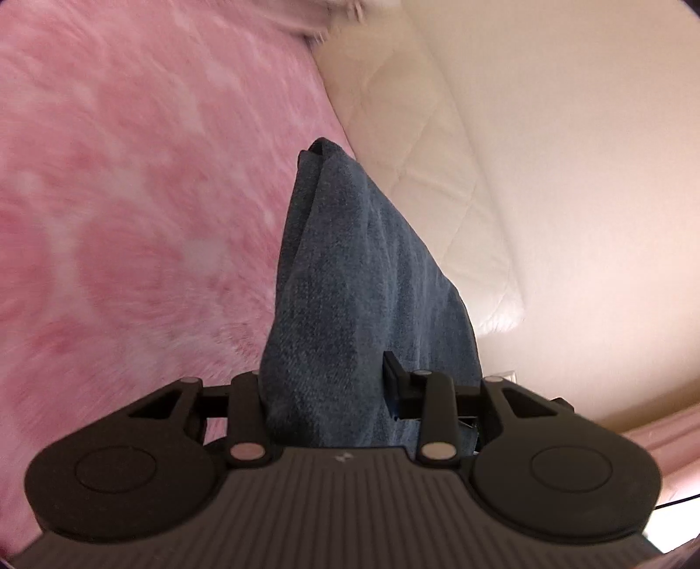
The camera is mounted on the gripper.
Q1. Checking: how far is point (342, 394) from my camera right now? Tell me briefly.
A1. That's 9.7 cm.

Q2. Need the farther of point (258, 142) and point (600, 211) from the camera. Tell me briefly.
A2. Point (600, 211), it's more distant.

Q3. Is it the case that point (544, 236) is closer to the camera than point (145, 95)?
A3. No.

